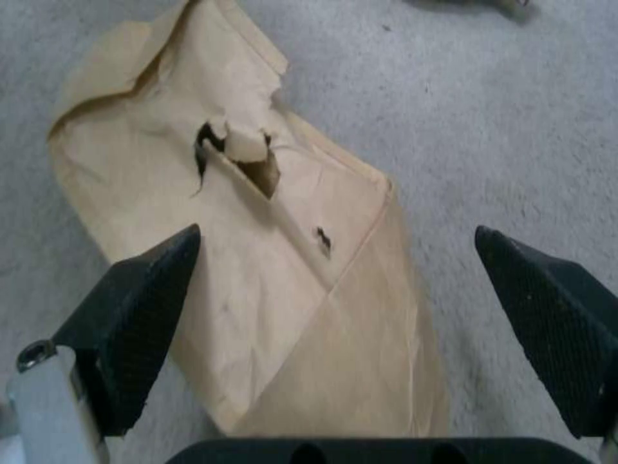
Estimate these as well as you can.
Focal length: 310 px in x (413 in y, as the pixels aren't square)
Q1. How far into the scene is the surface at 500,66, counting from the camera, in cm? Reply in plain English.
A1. The surface at 500,66 sits about 28 cm away.

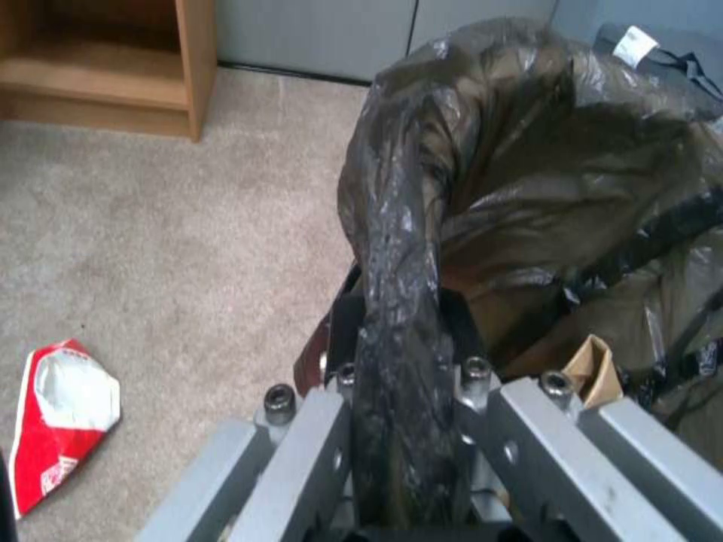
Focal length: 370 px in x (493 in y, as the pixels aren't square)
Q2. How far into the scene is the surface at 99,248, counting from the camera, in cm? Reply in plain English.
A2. The surface at 99,248 sits about 67 cm away.

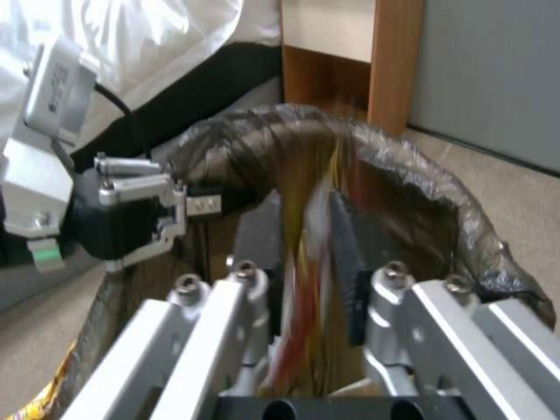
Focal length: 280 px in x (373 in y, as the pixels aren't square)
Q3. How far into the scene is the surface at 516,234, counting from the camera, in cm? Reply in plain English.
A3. The surface at 516,234 sits about 80 cm away.

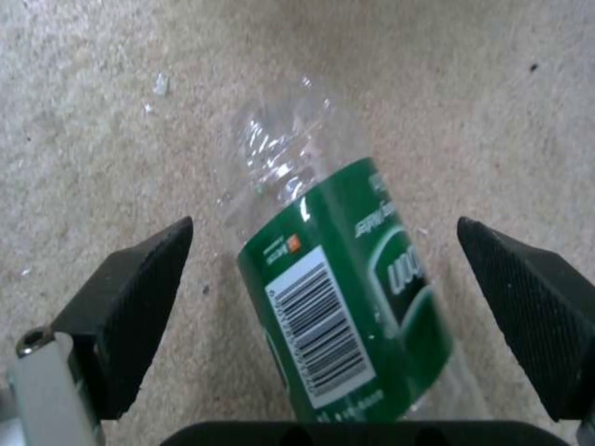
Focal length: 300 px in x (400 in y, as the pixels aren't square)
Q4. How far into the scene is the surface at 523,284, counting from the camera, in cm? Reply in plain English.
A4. The surface at 523,284 sits about 9 cm away.

